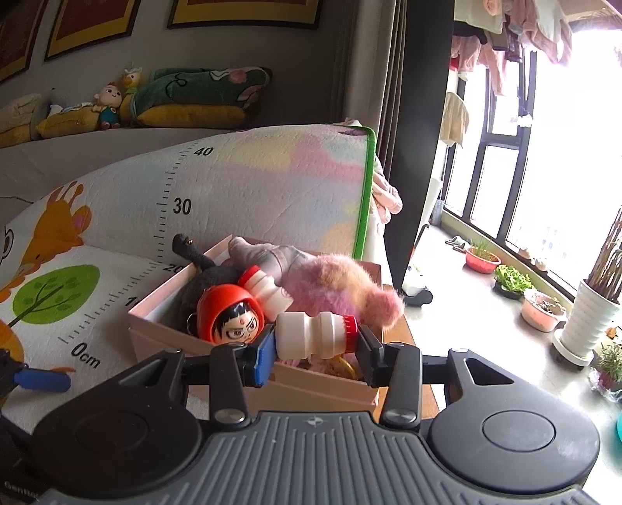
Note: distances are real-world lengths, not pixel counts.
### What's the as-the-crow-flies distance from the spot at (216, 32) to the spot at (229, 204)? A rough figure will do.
111 centimetres

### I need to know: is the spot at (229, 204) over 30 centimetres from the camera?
yes

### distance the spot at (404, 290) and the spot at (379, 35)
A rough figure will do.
122 centimetres

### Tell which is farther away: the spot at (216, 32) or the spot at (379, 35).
the spot at (216, 32)

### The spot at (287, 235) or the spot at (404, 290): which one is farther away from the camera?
the spot at (404, 290)

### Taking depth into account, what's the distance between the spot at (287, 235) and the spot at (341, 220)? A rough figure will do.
8 centimetres

